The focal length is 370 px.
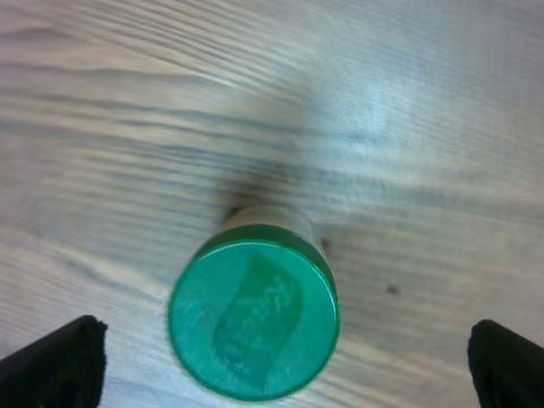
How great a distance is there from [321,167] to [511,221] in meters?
0.119

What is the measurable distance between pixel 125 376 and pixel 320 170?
17.7 centimetres

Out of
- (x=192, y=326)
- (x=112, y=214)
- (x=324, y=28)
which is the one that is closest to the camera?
(x=192, y=326)

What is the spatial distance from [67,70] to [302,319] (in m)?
0.187

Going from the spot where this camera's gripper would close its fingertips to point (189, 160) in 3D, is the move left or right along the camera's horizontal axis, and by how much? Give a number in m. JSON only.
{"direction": "left", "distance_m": 0.053}

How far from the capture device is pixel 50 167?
219mm

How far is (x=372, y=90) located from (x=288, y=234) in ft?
0.354

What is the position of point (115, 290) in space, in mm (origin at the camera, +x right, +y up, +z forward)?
(-94, -52, 229)

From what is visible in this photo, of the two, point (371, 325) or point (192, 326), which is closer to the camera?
point (192, 326)

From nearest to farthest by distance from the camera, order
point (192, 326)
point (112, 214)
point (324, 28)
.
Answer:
point (192, 326)
point (324, 28)
point (112, 214)

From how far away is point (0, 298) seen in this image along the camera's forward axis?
23.3 cm

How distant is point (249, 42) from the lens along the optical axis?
203 mm

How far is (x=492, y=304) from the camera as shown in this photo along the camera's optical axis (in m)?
0.218

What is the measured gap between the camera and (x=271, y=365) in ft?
0.451

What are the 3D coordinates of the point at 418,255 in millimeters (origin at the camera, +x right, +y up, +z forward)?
(89, -31, 216)

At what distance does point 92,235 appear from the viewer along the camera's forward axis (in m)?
0.224

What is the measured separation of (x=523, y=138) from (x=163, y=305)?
235 mm

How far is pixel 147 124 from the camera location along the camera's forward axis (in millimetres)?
213

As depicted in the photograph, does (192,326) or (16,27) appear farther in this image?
(16,27)

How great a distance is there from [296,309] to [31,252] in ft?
0.586

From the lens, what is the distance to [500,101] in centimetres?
20.0

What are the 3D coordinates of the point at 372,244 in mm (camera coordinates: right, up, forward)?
(60, -24, 216)

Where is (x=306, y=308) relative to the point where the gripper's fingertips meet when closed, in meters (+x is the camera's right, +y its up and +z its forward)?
(0.007, -0.004, 0.040)

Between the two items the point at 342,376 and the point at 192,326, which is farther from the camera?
the point at 342,376

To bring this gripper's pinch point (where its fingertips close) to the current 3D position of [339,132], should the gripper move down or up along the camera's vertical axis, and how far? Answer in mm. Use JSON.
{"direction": "up", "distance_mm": 76}

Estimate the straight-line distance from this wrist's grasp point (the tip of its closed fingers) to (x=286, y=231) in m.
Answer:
0.057

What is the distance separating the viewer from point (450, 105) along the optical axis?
202 mm
